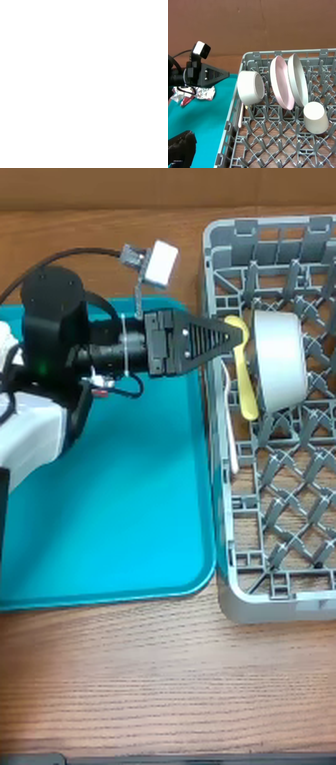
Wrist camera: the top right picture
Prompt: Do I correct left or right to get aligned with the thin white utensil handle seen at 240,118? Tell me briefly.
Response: Left!

